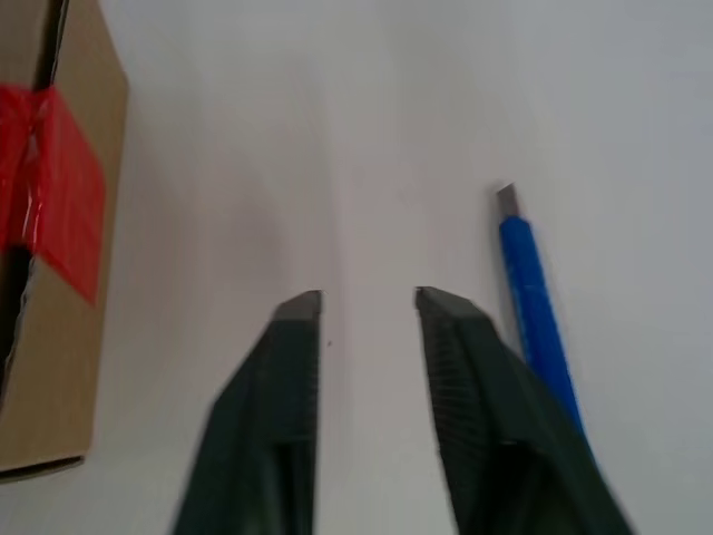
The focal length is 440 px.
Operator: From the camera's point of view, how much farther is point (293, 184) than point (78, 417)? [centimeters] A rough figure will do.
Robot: 5 cm
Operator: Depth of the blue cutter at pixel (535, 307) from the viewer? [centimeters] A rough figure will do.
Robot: 17 cm
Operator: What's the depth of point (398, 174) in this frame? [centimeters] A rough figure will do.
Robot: 18 cm
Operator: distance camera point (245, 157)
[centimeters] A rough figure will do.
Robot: 18 cm
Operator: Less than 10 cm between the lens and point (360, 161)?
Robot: no
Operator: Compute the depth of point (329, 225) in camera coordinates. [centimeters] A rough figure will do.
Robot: 17 cm
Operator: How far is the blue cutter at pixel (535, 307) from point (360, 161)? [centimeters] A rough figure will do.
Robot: 9 cm
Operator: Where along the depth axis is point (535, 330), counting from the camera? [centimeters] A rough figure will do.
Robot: 16 cm
